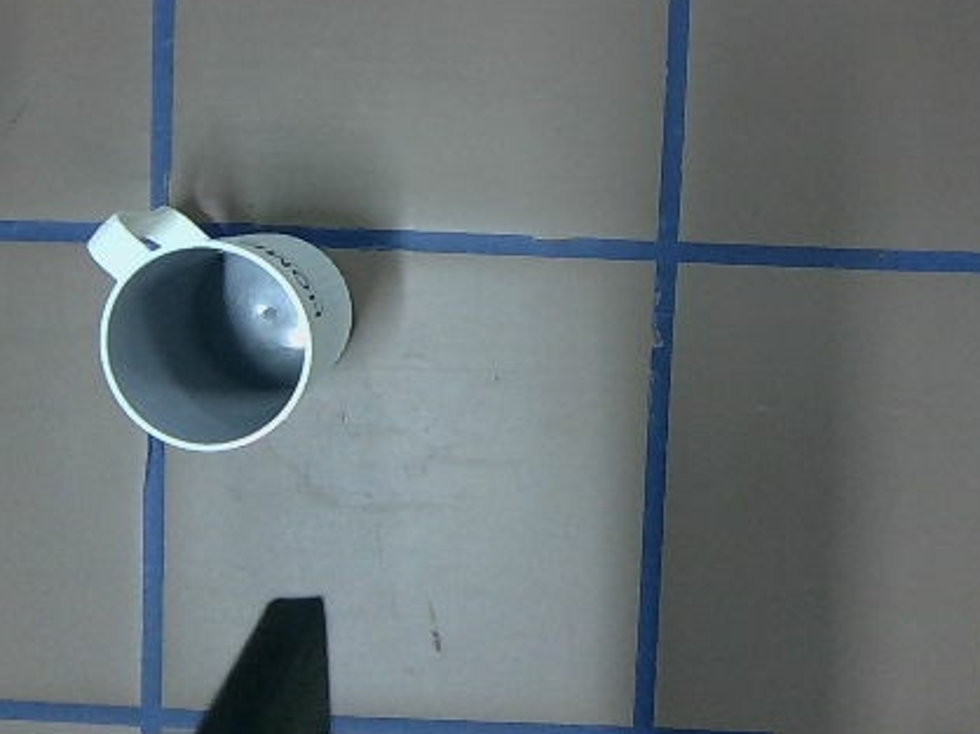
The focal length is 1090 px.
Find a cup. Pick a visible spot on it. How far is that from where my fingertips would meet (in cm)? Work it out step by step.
Where the fingertips would meet: at (650, 624), depth ≈ 16.0 cm
Cup: at (219, 324), depth ≈ 52.6 cm
Forward = object depth − fingertip depth = 52.6 − 16.0 = 36.6 cm
Right of the fingertips ≈ -18.0 cm
Down from the fingertips ≈ -1.4 cm
Total distance = √(forward² + right² + down²) = √(36.6² + (-18.0)² + (-1.4)²) = 40.8 cm
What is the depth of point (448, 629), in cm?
53.4
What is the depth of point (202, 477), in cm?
53.1
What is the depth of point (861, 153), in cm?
51.9
